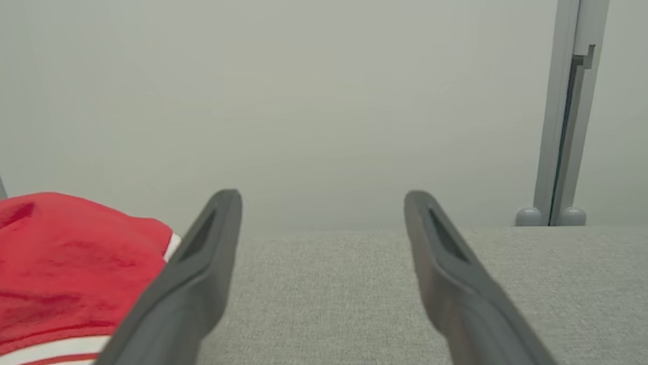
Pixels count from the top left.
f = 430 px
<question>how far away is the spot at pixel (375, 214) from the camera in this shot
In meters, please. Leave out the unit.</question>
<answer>0.751</answer>
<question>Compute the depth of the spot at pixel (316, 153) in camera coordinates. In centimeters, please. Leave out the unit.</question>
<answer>72.0</answer>
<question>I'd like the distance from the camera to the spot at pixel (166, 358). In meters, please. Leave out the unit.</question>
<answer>0.067</answer>
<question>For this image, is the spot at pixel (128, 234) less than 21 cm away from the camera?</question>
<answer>no</answer>
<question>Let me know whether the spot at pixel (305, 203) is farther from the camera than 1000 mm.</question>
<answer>no</answer>
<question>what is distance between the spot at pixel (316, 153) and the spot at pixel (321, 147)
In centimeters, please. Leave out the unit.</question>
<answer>1.2</answer>
